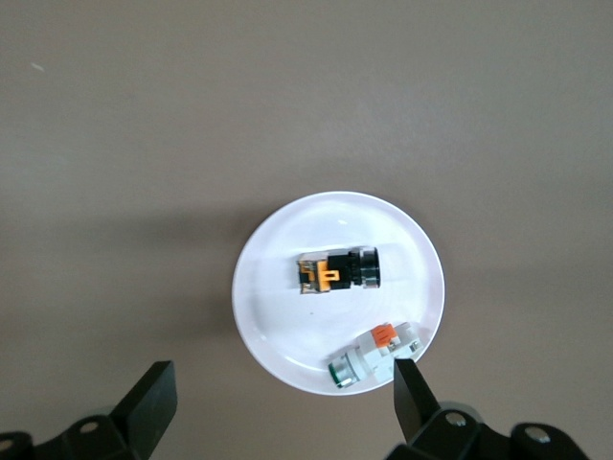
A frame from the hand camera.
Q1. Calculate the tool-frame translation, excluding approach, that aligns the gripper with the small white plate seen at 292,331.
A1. 0.2 centimetres to the left, 5.3 centimetres down.

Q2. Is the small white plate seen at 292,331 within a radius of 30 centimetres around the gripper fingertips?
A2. Yes.

